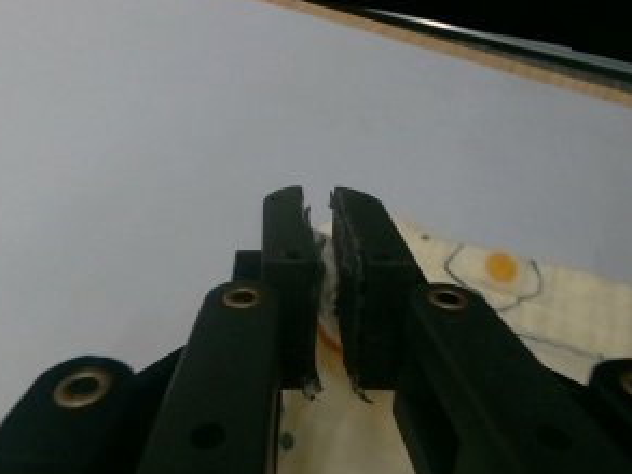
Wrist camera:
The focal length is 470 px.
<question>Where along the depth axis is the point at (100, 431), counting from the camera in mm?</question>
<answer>I'd say 51mm.</answer>
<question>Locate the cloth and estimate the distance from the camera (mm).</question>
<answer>(520, 294), 152mm</answer>
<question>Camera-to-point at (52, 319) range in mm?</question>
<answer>153mm, roughly.</answer>
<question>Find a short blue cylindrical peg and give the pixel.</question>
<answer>I can't see the short blue cylindrical peg here.</answer>
